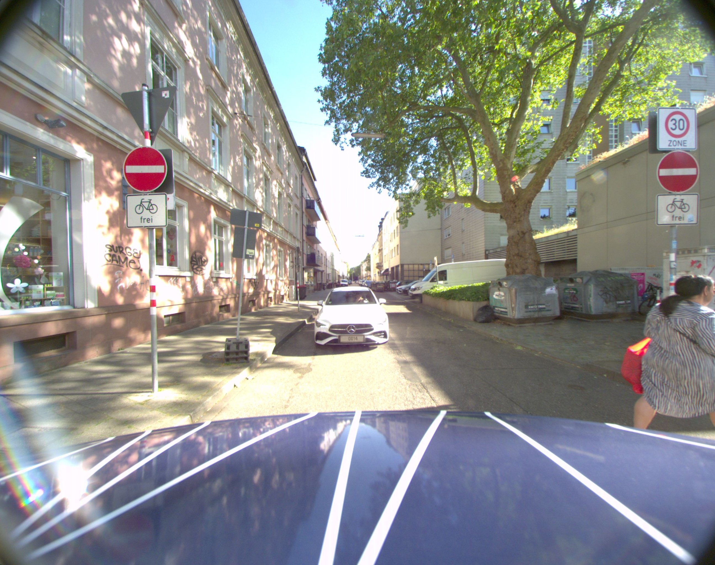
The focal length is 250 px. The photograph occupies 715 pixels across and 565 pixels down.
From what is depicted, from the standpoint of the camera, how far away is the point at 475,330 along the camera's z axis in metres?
8.47

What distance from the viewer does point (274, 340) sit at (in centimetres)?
697

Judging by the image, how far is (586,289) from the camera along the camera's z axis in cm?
805

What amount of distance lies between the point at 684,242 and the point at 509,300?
8170mm

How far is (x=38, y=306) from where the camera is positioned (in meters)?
4.12

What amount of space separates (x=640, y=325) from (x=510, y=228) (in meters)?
11.9

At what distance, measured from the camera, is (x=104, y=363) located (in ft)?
15.2

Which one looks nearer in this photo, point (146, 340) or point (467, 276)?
point (146, 340)

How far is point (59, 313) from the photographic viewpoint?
4342 mm

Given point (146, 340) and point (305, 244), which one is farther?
point (305, 244)

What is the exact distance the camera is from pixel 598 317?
7862mm

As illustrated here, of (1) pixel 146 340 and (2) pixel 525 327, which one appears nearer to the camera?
(1) pixel 146 340

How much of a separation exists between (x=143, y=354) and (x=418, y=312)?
11.4m

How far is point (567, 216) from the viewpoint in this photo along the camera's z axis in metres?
24.1

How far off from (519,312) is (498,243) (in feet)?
62.3

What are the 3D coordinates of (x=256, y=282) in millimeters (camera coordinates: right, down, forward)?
(-4969, -147, 12139)

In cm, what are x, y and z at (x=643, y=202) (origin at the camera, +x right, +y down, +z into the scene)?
(1240, -363, 1095)

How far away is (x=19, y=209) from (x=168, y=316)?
3.20m

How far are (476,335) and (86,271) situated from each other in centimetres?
937

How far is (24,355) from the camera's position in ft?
12.9

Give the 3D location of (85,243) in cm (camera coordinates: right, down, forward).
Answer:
(-485, -75, 444)

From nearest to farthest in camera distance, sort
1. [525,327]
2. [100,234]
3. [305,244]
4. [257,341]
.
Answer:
[100,234]
[257,341]
[525,327]
[305,244]

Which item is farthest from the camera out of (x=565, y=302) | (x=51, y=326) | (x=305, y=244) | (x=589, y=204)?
(x=305, y=244)
